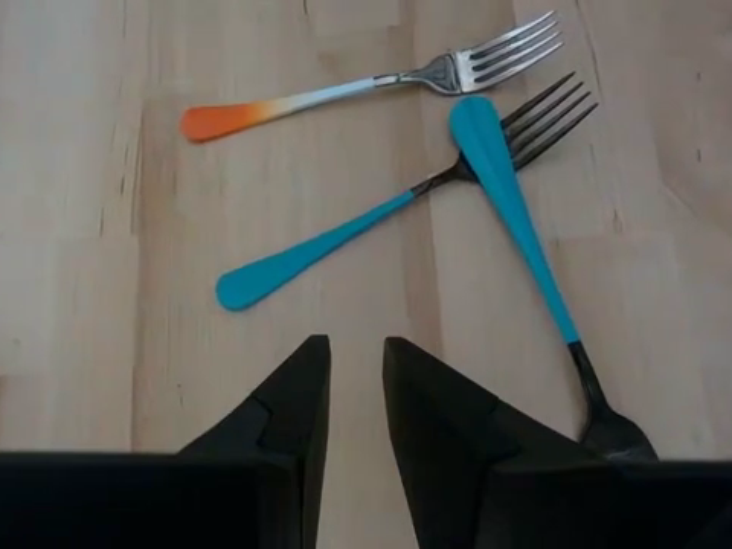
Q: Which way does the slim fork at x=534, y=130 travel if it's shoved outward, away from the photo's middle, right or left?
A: Right.
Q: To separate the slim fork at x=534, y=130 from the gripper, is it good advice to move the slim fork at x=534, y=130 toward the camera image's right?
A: Yes.
